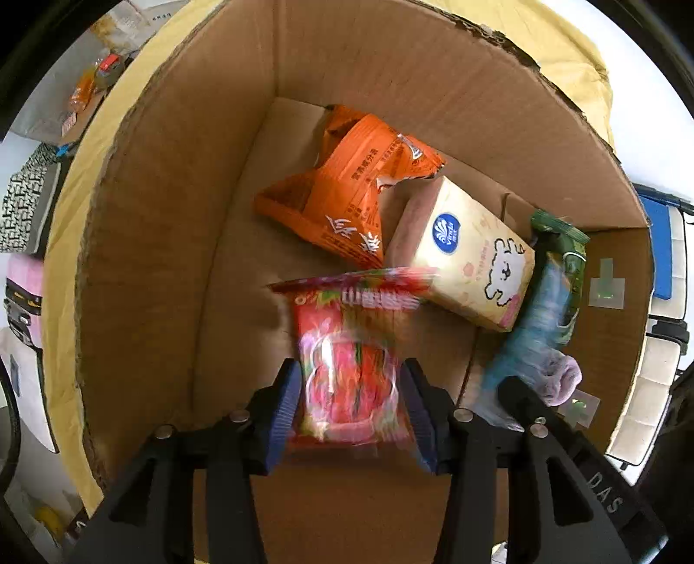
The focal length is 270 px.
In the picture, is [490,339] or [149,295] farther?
[490,339]

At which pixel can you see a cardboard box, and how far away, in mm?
[182, 226], 100 mm

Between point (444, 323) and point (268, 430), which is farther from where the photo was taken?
point (444, 323)

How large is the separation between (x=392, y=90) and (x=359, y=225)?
9.0 centimetres

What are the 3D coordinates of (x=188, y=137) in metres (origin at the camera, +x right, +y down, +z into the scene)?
(-0.063, -0.061, 0.077)

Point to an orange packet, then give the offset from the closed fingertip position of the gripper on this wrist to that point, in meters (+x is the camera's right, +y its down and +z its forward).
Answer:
(347, 195), offset (0.000, -0.081, -0.011)

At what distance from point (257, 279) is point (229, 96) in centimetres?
10.6

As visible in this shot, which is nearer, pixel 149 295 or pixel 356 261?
pixel 149 295

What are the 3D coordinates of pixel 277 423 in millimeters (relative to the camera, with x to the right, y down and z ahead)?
(-23, 42, 77)

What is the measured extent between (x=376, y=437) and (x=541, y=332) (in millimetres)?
130

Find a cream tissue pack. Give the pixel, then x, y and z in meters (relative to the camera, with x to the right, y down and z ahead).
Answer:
(473, 256), at (0.069, -0.021, 0.135)

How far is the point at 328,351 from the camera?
136 millimetres

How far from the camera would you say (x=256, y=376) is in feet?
0.52

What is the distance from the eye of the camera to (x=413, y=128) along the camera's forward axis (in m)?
0.16

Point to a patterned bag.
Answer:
[26, 208]

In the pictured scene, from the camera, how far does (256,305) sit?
157mm

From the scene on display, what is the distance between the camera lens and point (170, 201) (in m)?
0.08

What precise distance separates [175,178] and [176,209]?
1.4 centimetres

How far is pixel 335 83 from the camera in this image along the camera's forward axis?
0.413 ft

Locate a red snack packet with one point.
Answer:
(351,369)

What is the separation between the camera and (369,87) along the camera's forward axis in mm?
125

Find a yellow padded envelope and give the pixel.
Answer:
[87,152]

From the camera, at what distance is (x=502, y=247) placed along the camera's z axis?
13.9cm
